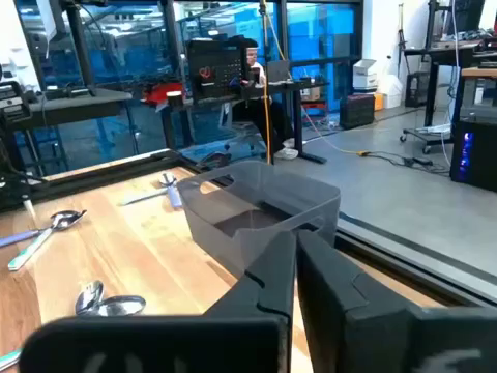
1. Does the grey bin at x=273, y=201 lie closer than 0.2 m to the tips of the claw? Answer yes or no.
No.
